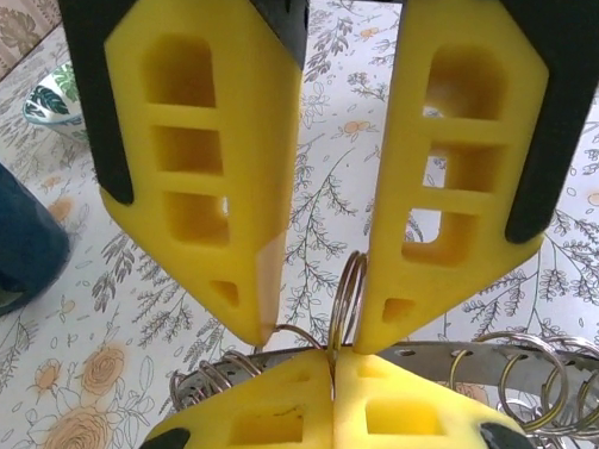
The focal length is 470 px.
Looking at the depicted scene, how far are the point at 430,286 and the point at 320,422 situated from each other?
0.027m

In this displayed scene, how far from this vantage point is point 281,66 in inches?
3.36

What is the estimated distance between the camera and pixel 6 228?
1.001 feet

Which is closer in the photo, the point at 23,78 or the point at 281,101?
the point at 281,101

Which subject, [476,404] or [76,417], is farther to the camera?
[76,417]

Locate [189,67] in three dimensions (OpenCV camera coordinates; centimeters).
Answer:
(-1.7, -2.4, 7.2)

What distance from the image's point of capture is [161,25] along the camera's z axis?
0.208 ft

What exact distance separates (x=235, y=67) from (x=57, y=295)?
32.0 cm

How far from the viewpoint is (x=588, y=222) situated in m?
0.241

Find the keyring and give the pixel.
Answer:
(455, 369)

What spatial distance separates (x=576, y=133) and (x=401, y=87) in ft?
0.082

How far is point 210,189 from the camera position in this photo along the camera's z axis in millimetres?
74

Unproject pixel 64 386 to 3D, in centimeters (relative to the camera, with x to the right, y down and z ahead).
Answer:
(-13.7, 9.5, 28.2)

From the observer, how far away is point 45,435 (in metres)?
0.265

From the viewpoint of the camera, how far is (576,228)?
0.241 meters

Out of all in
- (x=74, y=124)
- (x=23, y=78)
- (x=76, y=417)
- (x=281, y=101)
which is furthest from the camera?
(x=23, y=78)

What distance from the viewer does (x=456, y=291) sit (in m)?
0.075

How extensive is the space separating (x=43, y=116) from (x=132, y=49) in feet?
1.389
